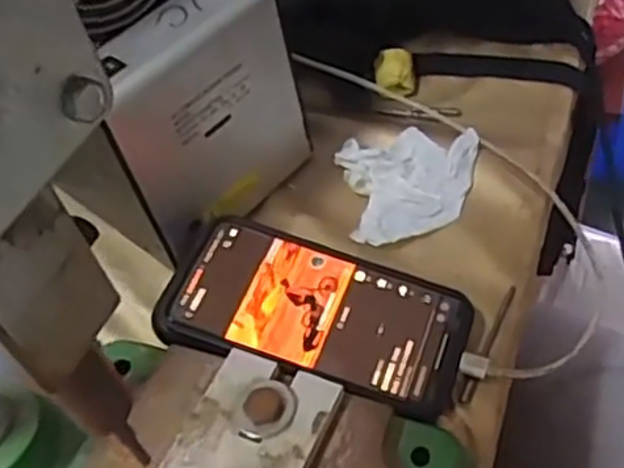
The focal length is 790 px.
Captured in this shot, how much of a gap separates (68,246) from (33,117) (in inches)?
1.54

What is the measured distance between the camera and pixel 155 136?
43.1 cm

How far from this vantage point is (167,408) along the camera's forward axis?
1.364 feet

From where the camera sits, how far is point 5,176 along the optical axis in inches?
6.79

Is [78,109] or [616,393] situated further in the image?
[616,393]

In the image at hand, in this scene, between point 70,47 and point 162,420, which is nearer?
point 70,47

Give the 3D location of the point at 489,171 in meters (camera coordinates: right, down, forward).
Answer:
(0.119, -0.042, 0.515)

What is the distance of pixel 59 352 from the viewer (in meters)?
0.210

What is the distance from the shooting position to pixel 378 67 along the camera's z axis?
578 millimetres

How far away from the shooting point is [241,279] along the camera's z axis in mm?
457

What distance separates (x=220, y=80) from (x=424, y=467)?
0.770 feet

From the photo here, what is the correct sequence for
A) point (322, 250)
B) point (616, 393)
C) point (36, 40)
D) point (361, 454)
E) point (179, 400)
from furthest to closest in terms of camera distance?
point (616, 393), point (322, 250), point (179, 400), point (361, 454), point (36, 40)

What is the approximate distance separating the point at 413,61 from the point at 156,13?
0.218 m

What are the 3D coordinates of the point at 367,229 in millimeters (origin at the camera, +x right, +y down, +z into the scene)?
(35, -3, 499)

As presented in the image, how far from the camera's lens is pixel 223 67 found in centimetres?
44.7

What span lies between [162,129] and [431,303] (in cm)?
17.7

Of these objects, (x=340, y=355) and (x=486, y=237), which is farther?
(x=486, y=237)

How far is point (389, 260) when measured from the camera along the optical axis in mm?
483

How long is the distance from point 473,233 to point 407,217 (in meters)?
0.044

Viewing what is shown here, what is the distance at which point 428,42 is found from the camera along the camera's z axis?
1.927ft

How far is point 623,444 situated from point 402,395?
189 millimetres

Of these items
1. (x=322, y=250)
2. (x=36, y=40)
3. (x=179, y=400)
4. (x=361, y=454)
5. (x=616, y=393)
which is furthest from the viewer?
(x=616, y=393)

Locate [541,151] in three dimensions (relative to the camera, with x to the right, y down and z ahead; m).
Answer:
(0.159, -0.056, 0.528)
